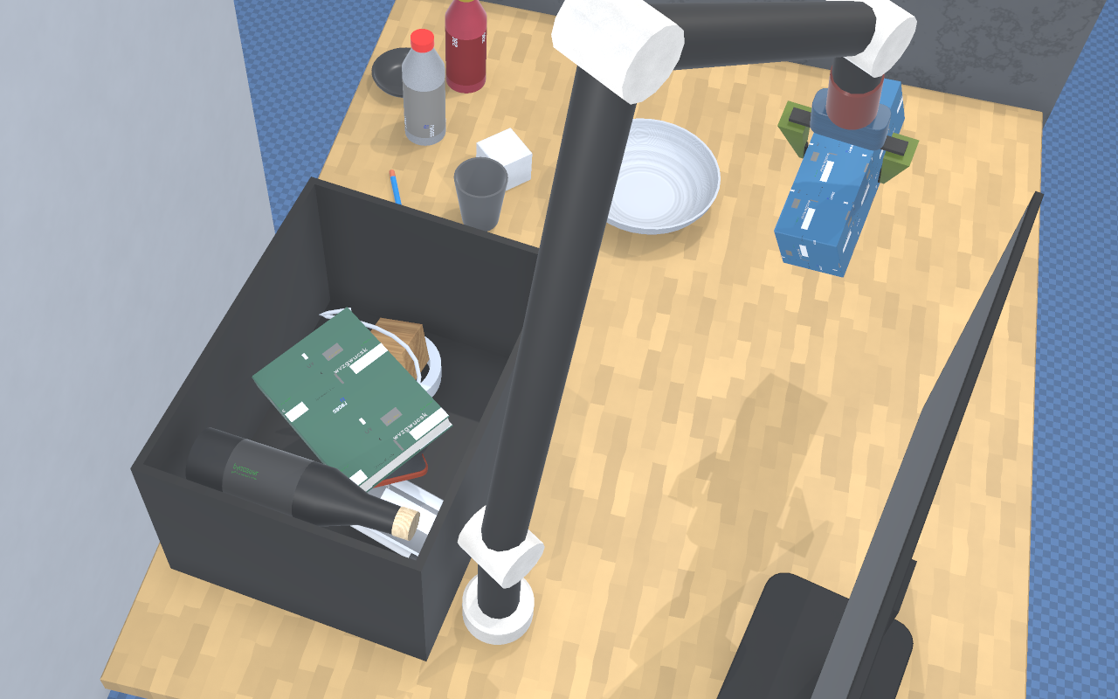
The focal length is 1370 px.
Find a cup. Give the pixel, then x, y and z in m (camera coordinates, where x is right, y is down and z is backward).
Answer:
(480, 191), at (-0.102, -0.205, -1.790)

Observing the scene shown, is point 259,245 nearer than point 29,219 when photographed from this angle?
No

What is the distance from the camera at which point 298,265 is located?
5.106ft

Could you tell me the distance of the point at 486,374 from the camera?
5.434ft

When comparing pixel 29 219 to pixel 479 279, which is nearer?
pixel 479 279

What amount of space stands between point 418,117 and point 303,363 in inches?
19.28

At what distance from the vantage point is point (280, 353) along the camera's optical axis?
5.223 feet

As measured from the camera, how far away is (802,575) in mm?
1533

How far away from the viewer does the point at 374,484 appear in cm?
139.9

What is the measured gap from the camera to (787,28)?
1013mm

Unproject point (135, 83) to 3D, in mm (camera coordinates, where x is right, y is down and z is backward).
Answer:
(-579, -364, -1879)

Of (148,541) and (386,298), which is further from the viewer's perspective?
(148,541)

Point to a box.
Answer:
[833, 197]

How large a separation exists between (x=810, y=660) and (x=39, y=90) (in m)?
1.10

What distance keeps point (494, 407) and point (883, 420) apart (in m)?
0.54

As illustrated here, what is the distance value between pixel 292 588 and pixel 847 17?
78.8 centimetres

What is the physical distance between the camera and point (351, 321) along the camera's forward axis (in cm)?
148.1

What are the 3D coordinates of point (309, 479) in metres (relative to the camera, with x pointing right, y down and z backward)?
(-0.242, 0.126, -1.332)

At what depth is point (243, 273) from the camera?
8.238 ft
